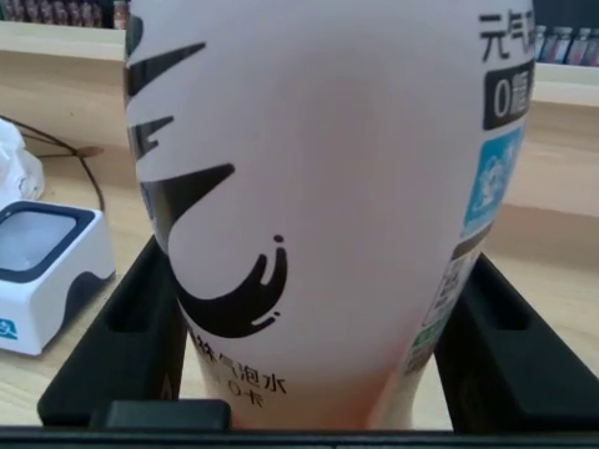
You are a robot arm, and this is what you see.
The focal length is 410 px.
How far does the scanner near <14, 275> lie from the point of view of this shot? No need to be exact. It's 28 cm away.
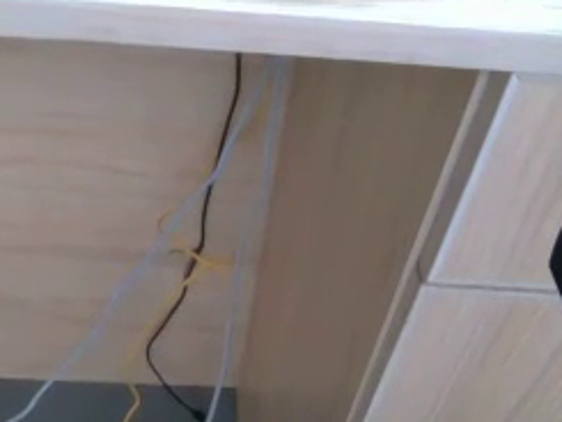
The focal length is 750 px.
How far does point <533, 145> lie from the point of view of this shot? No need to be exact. It's 36 cm away.
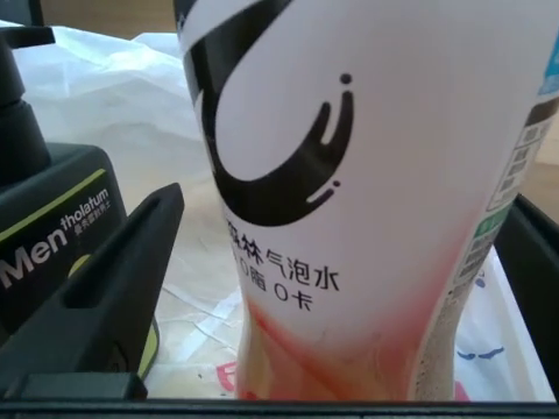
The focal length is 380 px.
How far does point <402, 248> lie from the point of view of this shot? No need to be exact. It's 6 cm away.
